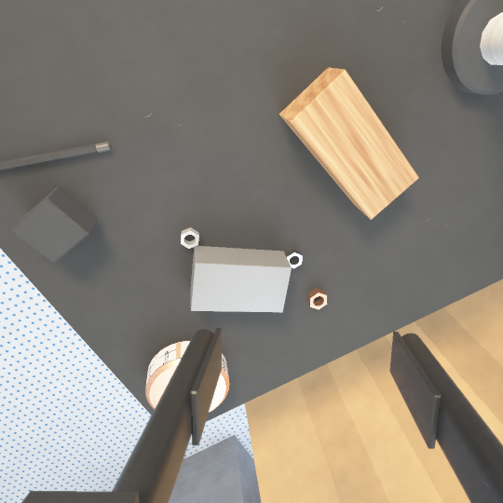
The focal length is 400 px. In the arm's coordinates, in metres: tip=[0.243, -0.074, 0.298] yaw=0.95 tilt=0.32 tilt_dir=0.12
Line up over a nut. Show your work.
Nut: at (192, 242)
Where the gripper would land: (234, 172)
Gap right in the image ≈ -0.042 m
Gap up in the image ≈ -0.065 m
Image right, in the arm's axes = (cos(yaw), sin(yaw)) = (cos(0.95), sin(0.95)) = (0.582, 0.813)
Image up, in the arm's axes = (-sin(yaw), cos(yaw)) = (-0.813, 0.582)
Move = gap right · image right + gap up · image up = -0.042 · (0.582, 0.813) + (-0.065) · (-0.813, 0.582) = (0.028, -0.072) m
Target = tip + move = (0.243, -0.074) + (0.028, -0.072) = (0.271, -0.146) m
Length of the move = √(0.028² + (-0.072)²) = 0.077 m
Lined up already (within 0.02 m)? 0.077 ≥ 0.02, so no
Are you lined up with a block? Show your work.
Block: at (238, 279)
Where the gripper would land: (234, 172)
Gap right in the image ≈ -0.003 m
Gap up in the image ≈ -0.091 m
Image right, in the arm's axes = (cos(yaw), sin(yaw)) = (cos(0.95), sin(0.95)) = (0.582, 0.813)
Image up, in the arm's axes = (-sin(yaw), cos(yaw)) = (-0.813, 0.582)
Move = gap right · image right + gap up · image up = -0.003 · (0.582, 0.813) + (-0.091) · (-0.813, 0.582) = (0.072, -0.055) m
Target = tip + move = (0.243, -0.074) + (0.072, -0.055) = (0.315, -0.129) m
Length of the move = √(0.072² + (-0.055)²) = 0.091 m
Lined up (within 0.02 m)? 0.091 ≥ 0.02, so no
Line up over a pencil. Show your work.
Pencil: at (42, 158)
Where the gripper would land: (234, 172)
Gap right in the image ≈ -0.151 m
Gap up in the image ≈ 0.017 m
Image right, in the arm's axes = (cos(yaw), sin(yaw)) = (cos(0.95), sin(0.95)) = (0.582, 0.813)
Image up, in the arm's axes = (-sin(yaw), cos(yaw)) = (-0.813, 0.582)
Move = gap right · image right + gap up · image up = -0.151 · (0.582, 0.813) + 0.017 · (-0.813, 0.582) = (-0.102, -0.113) m
Target = tip + move = (0.243, -0.074) + (-0.102, -0.113) = (0.141, -0.187) m
Length of the move = √((-0.102)² + (-0.113)²) = 0.152 m
Lined up already (within 0.02 m)? 0.152 ≥ 0.02, so no
